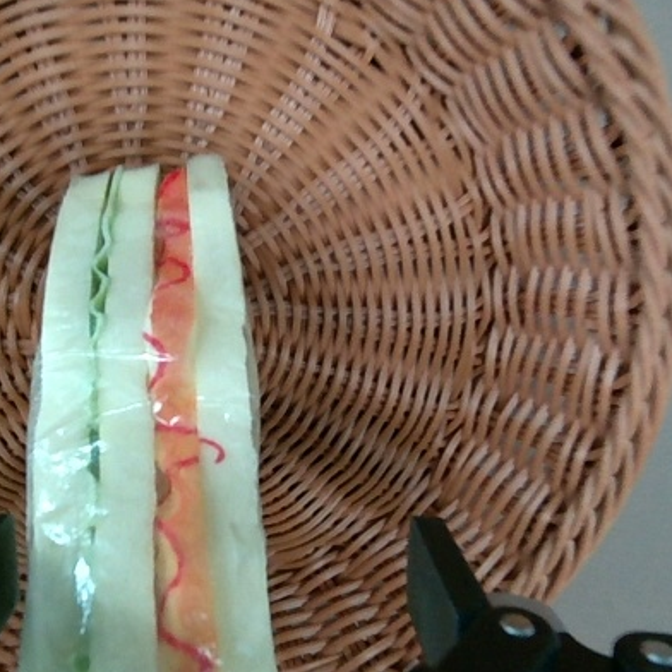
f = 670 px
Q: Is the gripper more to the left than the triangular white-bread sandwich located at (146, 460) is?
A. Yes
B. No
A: B
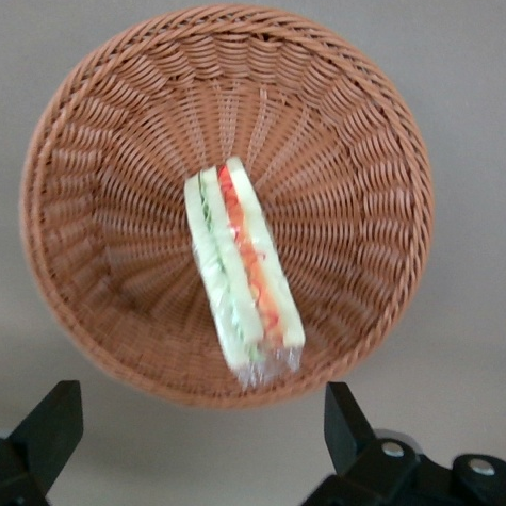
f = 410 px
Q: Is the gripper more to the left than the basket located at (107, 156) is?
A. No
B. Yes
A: A
